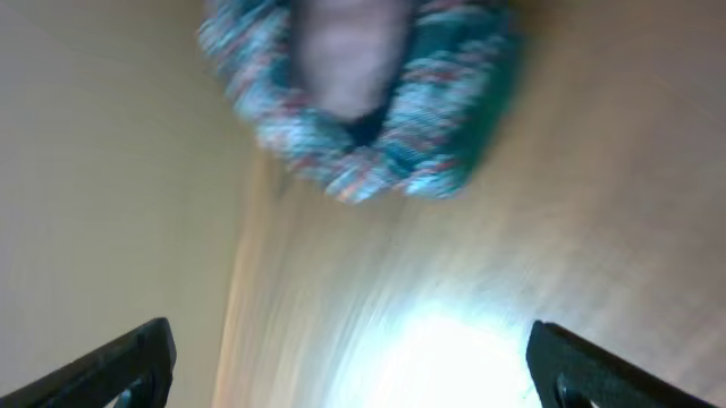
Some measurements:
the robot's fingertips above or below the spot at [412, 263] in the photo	below
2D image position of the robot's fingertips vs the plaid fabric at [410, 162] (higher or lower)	lower
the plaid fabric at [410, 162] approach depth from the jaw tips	0.200 m
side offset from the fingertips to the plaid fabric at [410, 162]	right 0.038 m
